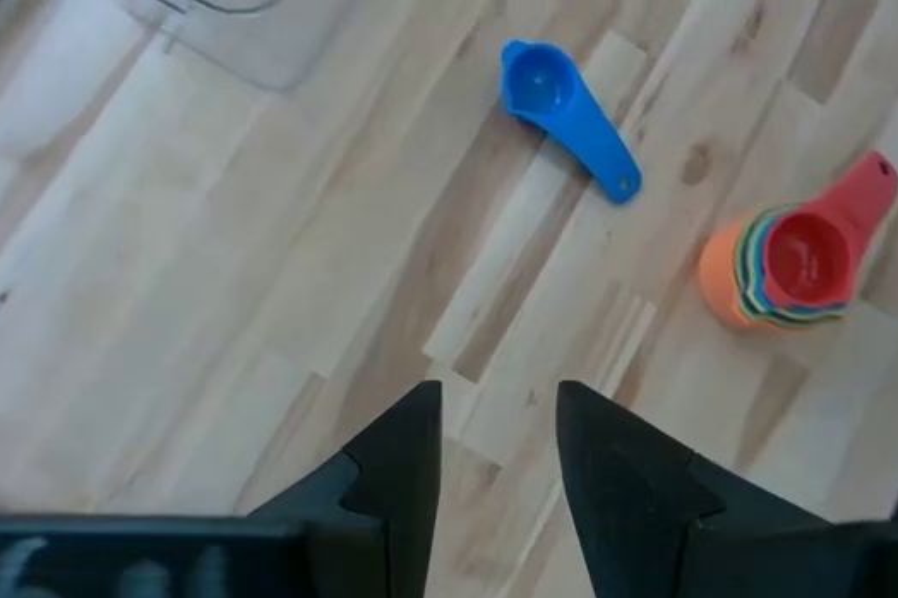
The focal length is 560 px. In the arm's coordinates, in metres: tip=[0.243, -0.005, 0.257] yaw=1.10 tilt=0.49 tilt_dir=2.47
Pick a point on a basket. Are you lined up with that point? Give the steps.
Basket: pixel (239, 33)
Going straight down, the gripper lands at: (428, 392)
Gap right in the image ≈ -0.135 m
Gap up in the image ≈ 0.248 m
Image right, in the arm's axes = (cos(yaw), sin(yaw)) = (cos(1.10), sin(1.10)) = (0.454, 0.891)
Image up, in the arm's axes = (-sin(yaw), cos(yaw)) = (-0.891, 0.454)
Move = gap right × image right + gap up × image up = -0.135 × (0.454, 0.891) + 0.248 × (-0.891, 0.454) = (-0.282, -0.008) m
New position = tip + move = (0.243, -0.005) + (-0.282, -0.008) = (-0.039, -0.013) m
Length of the move = √((-0.282)² + (-0.008)²) = 0.282 m
Lined up (within 0.02 m)? 0.282 ≥ 0.02, so no
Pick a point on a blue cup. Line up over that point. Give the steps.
Blue cup: pixel (566, 115)
Going straight down, the gripper lands at: (428, 392)
Gap right in the image ≈ 0.092 m
Gap up in the image ≈ 0.189 m
Image right, in the arm's axes = (cos(yaw), sin(yaw)) = (cos(1.10), sin(1.10)) = (0.454, 0.891)
Image up, in the arm's axes = (-sin(yaw), cos(yaw)) = (-0.891, 0.454)
Move = gap right × image right + gap up × image up = 0.092 × (0.454, 0.891) + 0.189 × (-0.891, 0.454) = (-0.127, 0.168) m
New position = tip + move = (0.243, -0.005) + (-0.127, 0.168) = (0.116, 0.163) m
Length of the move = √((-0.127)² + 0.168²) = 0.211 m
Lined up before moving (within 0.02 m)? 0.211 ≥ 0.02, so no
